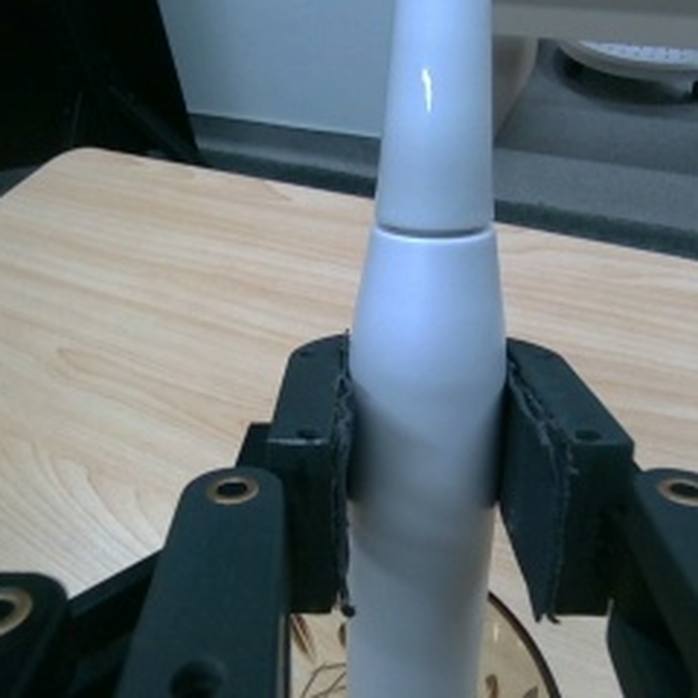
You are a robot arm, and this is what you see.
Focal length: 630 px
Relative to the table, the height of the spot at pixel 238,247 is 0.000 m.
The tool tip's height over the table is 0.154 m.
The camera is 0.243 m above the table.
